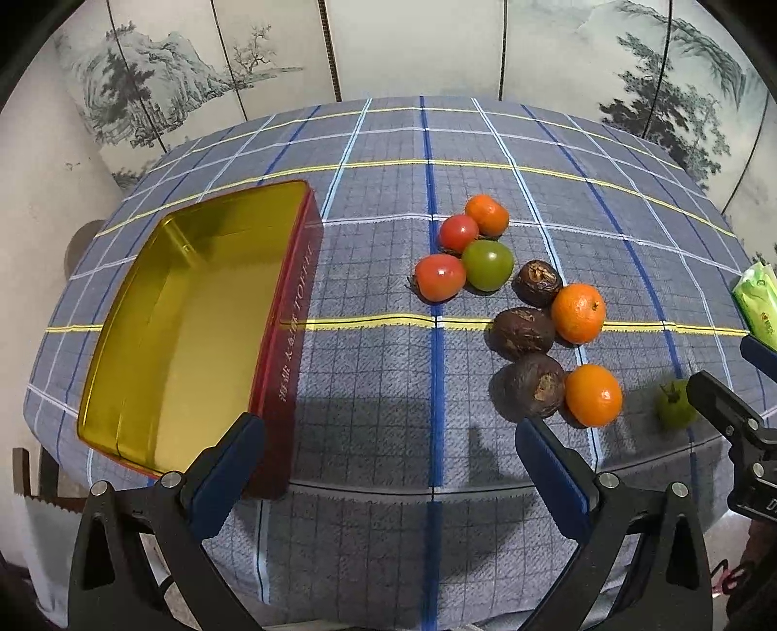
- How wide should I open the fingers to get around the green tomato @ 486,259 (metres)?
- About 0.04 m, judging by the image.
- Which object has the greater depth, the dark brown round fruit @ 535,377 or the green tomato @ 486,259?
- The more distant is the green tomato.
